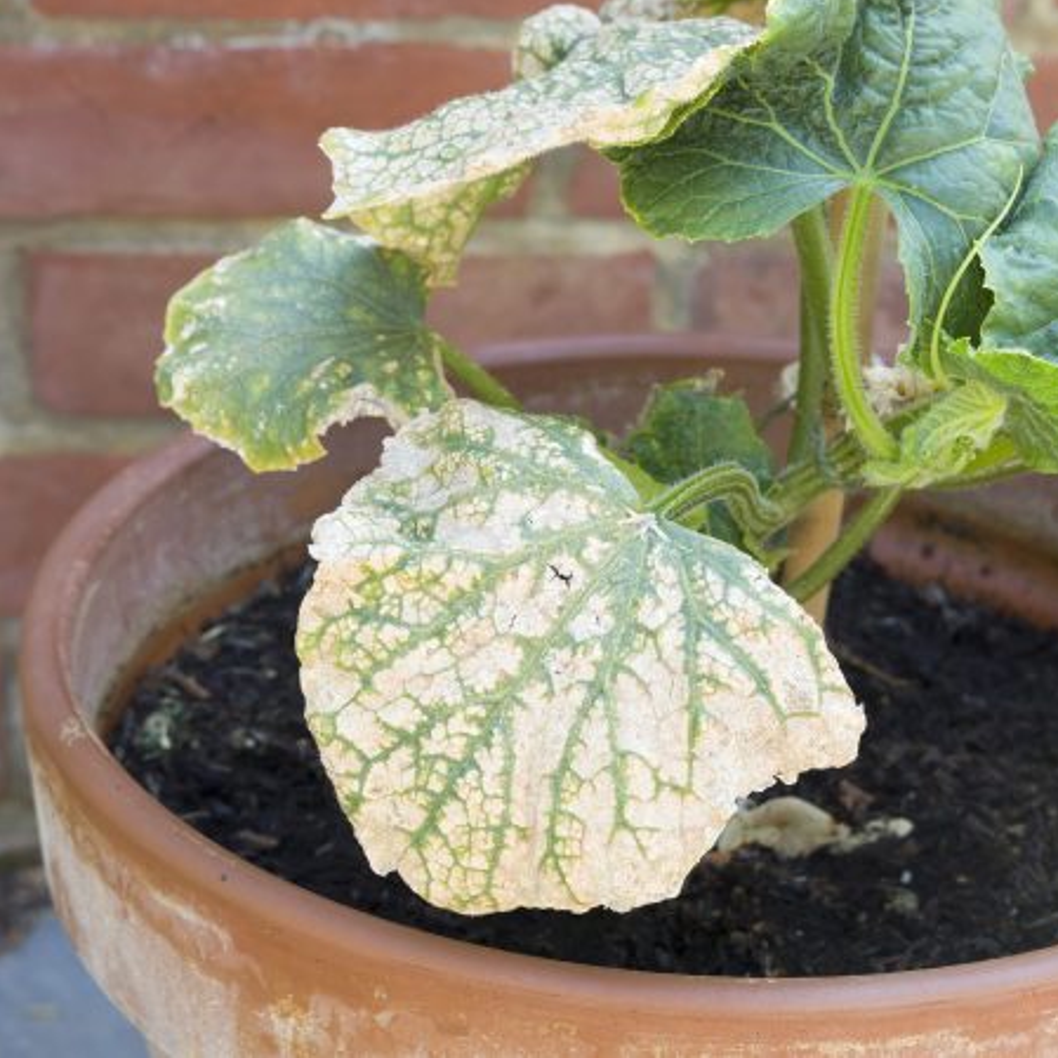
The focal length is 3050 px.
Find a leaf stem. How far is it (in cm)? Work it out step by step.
Position in the image: (854, 326)
Edge pixels: (851, 192), (870, 453)
Size in the image = sqrt((870 - 851)^2 + (453 - 192)^2) = 262 px
Physical size ≈ 6.1 cm
Depth = focal length * physical size / size in the image = 3050 * 6.1 / 262 = 71.0 cm
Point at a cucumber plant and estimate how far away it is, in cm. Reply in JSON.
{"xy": [658, 543], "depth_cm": 66.9}
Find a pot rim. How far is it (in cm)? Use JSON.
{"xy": [557, 976], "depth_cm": 64.6}
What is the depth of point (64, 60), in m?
1.043
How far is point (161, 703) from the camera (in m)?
0.845
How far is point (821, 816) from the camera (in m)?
0.815
